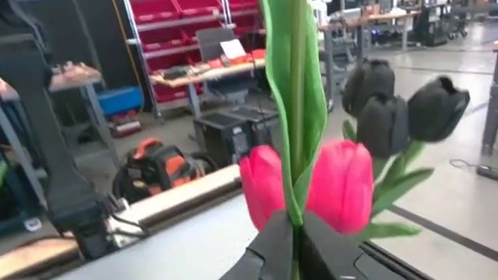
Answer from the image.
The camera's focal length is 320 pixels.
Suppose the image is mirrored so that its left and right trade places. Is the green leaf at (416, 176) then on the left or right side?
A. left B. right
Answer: A
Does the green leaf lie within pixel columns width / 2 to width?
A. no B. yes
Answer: B
